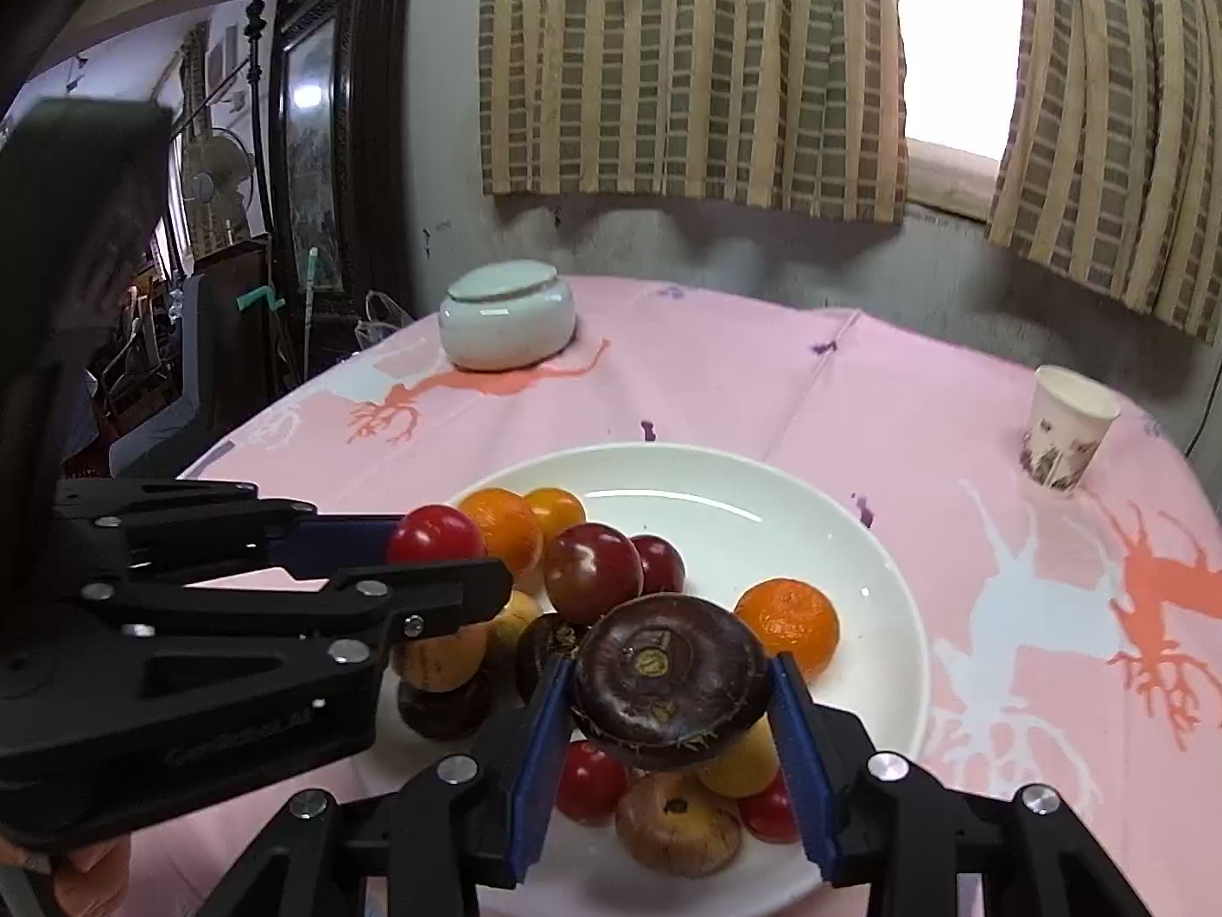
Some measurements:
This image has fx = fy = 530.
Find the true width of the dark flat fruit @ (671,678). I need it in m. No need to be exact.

0.04 m

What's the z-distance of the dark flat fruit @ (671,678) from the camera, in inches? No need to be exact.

4 in

